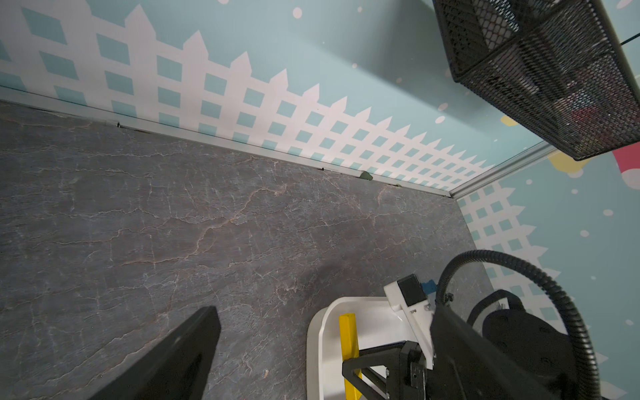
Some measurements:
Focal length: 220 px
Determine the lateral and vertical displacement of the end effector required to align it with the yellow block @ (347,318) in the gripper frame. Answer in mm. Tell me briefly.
It's 36 millimetres to the right and 201 millimetres down.

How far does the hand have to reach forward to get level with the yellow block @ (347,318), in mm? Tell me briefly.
145 millimetres or so.

